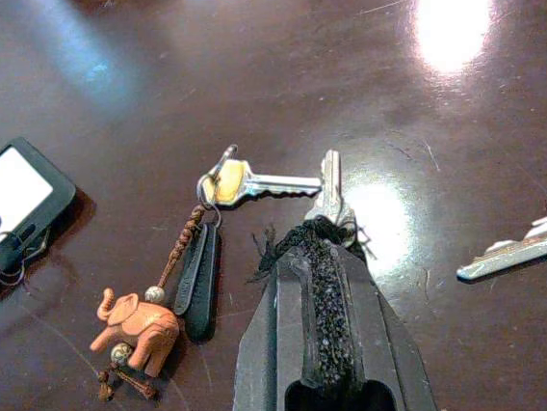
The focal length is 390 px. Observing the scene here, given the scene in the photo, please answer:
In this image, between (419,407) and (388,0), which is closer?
(419,407)

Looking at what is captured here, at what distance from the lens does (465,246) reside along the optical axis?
122 mm

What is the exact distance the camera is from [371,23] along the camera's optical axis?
0.19 metres

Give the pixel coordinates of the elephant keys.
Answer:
(185,263)

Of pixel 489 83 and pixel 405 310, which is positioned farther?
pixel 489 83

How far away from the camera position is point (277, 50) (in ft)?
0.67

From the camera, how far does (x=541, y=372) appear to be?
3.95 inches

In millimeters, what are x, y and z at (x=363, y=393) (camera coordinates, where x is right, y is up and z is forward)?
(16, -33, 68)

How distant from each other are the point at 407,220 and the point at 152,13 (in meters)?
0.27

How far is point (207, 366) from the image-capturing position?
0.414 ft

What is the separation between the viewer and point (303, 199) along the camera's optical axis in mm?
152

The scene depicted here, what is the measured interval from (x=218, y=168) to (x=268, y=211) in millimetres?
30

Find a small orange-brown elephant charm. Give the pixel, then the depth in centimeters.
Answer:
[137, 325], 12.5 centimeters

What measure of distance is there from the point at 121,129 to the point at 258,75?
80 mm

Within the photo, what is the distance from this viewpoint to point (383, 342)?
7.3 centimetres

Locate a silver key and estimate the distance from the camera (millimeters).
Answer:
[331,190], 145 millimeters

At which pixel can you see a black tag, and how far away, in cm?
(200, 278), 14.1 cm

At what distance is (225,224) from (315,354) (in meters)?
0.09

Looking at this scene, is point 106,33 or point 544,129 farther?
point 106,33

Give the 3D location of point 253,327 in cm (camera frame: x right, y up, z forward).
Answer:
(-0.4, -2.4, 7.8)

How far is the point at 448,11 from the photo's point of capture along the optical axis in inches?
7.18
